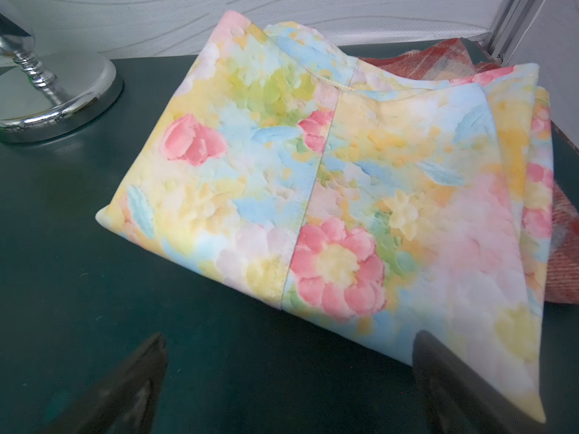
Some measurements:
Question: In order to align with the pale floral skirt at pixel [345, 174], should the arm translate left or right?
Answer: right

Question: how far in front of the tool tip is the pale floral skirt at pixel [345, 174], along the approach
I need it in cm. A rough figure will do. Write numbers in words.
Answer: nine centimetres

Question: how far is the pale floral skirt at pixel [345, 174] off the gripper line vertically in the hand cam
I need it in cm. A rough figure will do. Write numbers in words.
Answer: three centimetres up

